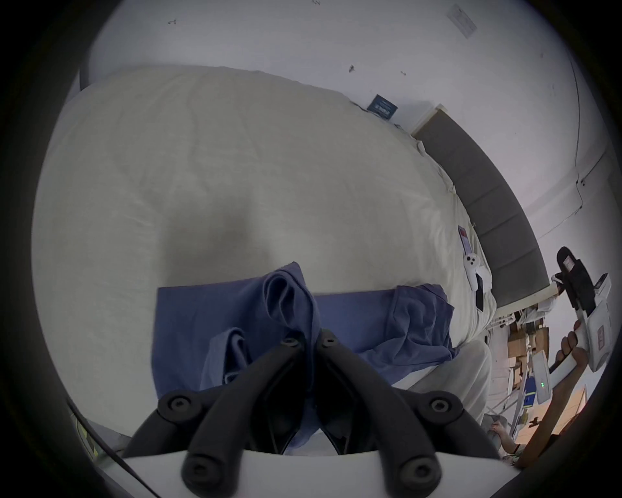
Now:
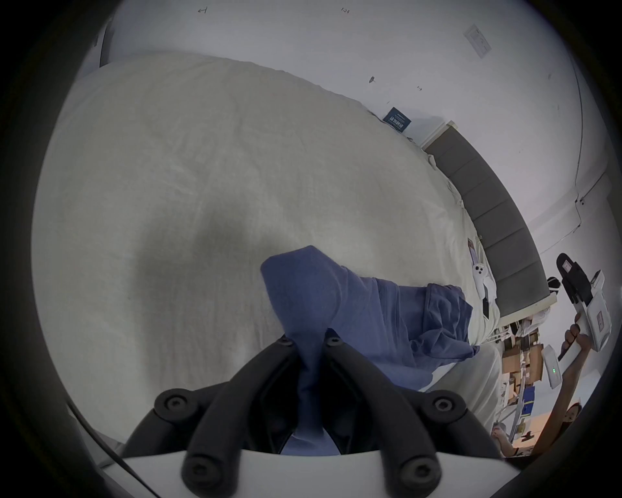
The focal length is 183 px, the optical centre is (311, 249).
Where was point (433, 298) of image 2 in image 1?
[400, 302]
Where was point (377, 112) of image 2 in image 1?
[360, 102]
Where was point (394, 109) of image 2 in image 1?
[378, 96]
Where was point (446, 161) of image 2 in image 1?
[436, 146]
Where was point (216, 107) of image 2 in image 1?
[176, 129]
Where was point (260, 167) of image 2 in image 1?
[210, 188]
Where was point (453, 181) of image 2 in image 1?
[444, 167]
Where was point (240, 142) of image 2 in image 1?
[194, 164]
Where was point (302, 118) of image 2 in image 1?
[264, 124]
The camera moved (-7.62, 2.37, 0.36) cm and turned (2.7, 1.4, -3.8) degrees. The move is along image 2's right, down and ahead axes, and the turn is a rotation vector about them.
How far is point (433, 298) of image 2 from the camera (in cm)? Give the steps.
In image 1: (400, 302)
Lens distortion: too large to triangulate
Depth by eye: about 26.1 cm
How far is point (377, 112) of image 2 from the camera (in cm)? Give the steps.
In image 1: (360, 102)
Lens distortion: too large to triangulate
Depth by eye: about 86.6 cm
